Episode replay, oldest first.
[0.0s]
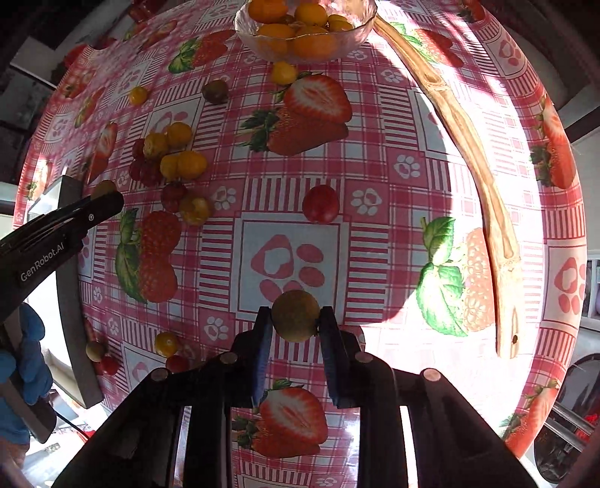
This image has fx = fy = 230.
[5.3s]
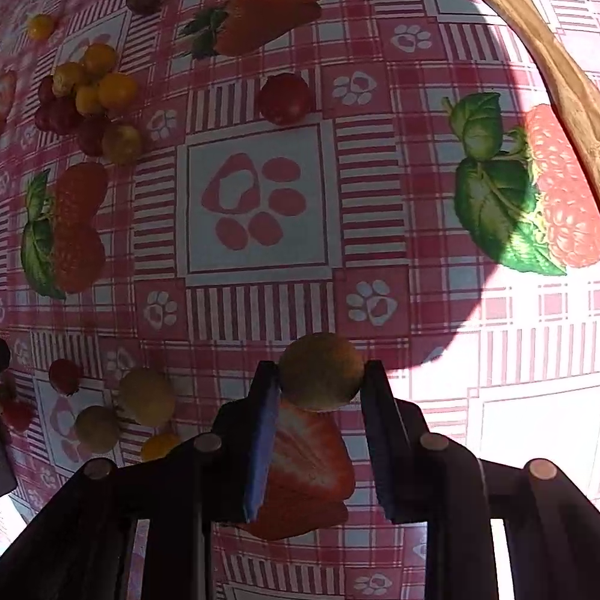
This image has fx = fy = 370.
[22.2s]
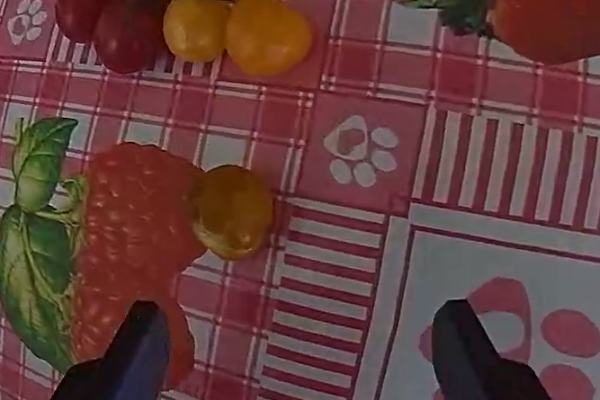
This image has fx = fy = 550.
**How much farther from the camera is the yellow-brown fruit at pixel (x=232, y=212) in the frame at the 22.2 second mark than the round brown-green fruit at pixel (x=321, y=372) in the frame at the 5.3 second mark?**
2.3cm.

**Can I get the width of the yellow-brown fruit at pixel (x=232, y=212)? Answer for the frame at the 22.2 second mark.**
2.0cm.

